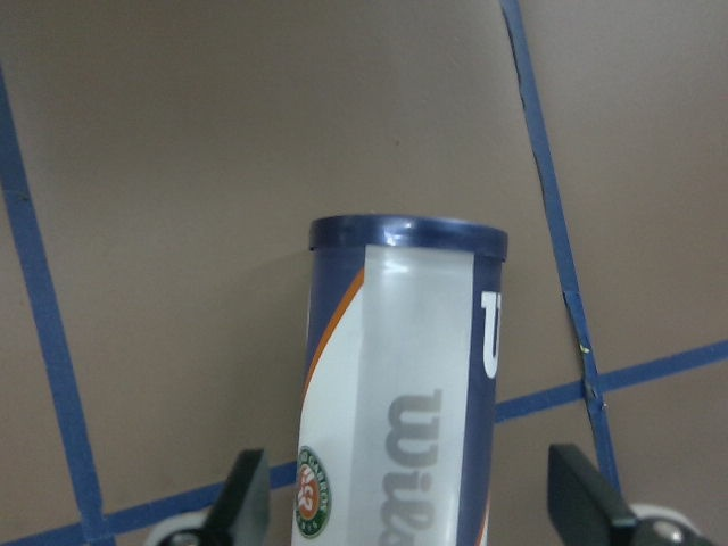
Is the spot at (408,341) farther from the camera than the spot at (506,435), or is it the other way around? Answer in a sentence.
The spot at (506,435) is further away.

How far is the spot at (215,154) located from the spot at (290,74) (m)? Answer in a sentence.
The distance is about 0.051 m.

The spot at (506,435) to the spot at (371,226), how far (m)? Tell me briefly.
Looks like 0.150 m.

